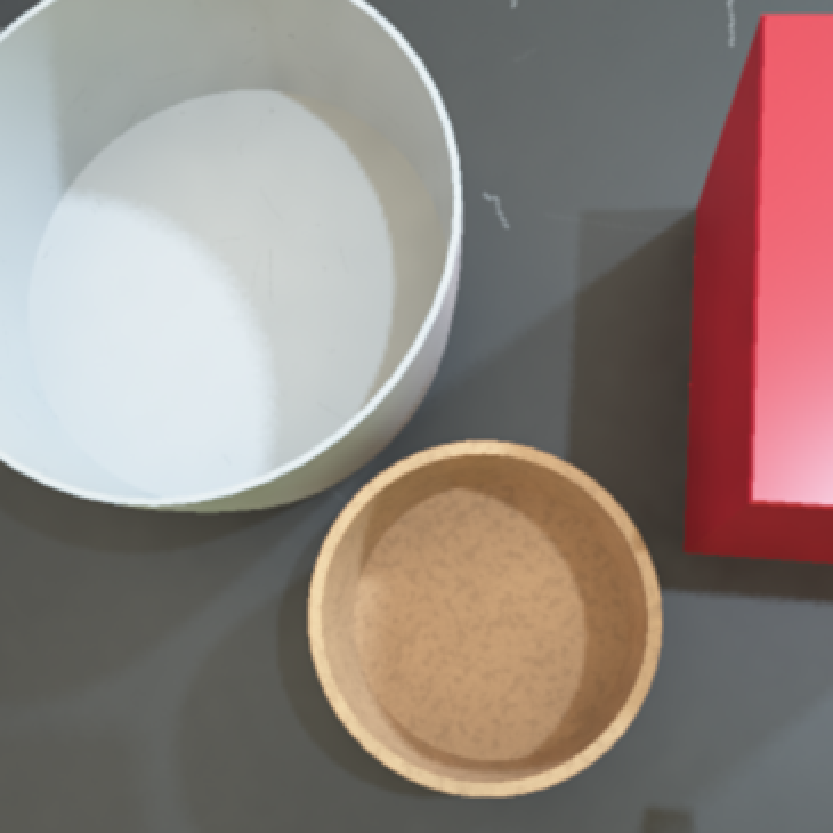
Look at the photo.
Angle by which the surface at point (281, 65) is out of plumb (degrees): 8 degrees
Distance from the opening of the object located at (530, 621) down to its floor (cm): 3 centimetres
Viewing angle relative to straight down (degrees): 14 degrees
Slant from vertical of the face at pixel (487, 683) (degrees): 90 degrees
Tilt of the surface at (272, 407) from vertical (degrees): 90 degrees
